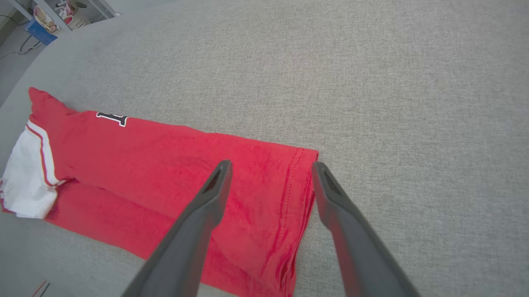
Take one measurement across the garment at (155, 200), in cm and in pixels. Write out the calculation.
Real span ≈ 13.4 cm
Opposite edges: (143, 257), (172, 125)
Span in the image = sqrt((172 - 143)^2 + (257 - 125)^2) = 135 px
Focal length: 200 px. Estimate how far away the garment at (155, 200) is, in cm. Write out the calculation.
Depth = focal length * real span / span in the image = 200 * 13.4 / 135 = 19.9 cm
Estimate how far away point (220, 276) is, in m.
0.17
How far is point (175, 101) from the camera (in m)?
0.25
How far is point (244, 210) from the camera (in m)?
0.17
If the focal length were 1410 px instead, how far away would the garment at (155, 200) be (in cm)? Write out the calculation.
Depth = focal length * real span / span in the image = 1410 * 13.4 / 135 = 140.0 cm
